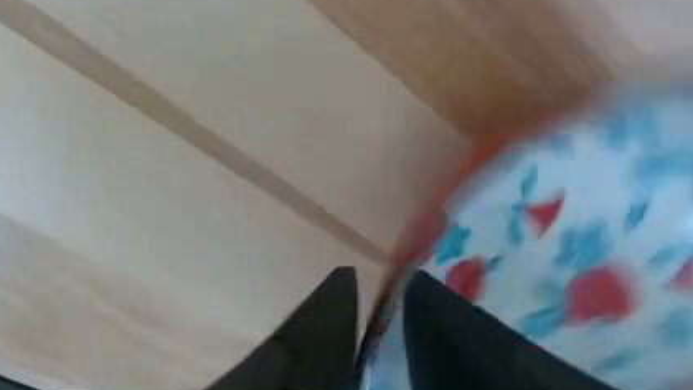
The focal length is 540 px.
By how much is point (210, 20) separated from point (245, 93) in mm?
18

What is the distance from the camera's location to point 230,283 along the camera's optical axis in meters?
0.153

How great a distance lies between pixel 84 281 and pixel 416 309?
0.100 meters

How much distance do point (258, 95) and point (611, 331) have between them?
11.3 centimetres

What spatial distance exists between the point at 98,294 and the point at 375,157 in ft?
0.284

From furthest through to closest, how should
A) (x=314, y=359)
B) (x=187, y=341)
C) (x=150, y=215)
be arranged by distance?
(x=187, y=341) → (x=150, y=215) → (x=314, y=359)

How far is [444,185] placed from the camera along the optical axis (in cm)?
14.6

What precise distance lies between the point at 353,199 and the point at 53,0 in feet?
0.273

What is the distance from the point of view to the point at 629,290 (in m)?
0.146

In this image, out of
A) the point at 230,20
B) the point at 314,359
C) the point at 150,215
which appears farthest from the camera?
the point at 150,215

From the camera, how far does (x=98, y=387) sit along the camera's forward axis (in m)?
0.166

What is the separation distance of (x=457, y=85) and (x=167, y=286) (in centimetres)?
9.6

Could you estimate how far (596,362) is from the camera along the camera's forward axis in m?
0.150

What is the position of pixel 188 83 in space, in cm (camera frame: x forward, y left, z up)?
(12.2, 3.6, 2.6)

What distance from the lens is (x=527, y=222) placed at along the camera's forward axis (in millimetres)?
134

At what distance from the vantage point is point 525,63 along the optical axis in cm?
13.2

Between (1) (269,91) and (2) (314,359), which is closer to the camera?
(2) (314,359)

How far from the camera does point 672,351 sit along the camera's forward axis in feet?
0.492

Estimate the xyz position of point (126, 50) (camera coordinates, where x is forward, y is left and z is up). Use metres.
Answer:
(0.116, 0.048, 0.032)

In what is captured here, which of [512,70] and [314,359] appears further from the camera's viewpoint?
[512,70]

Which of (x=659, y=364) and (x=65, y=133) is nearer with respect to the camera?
(x=65, y=133)

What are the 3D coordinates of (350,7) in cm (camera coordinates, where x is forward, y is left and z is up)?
(11.9, -0.1, 4.1)

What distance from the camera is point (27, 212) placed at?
13.1 cm
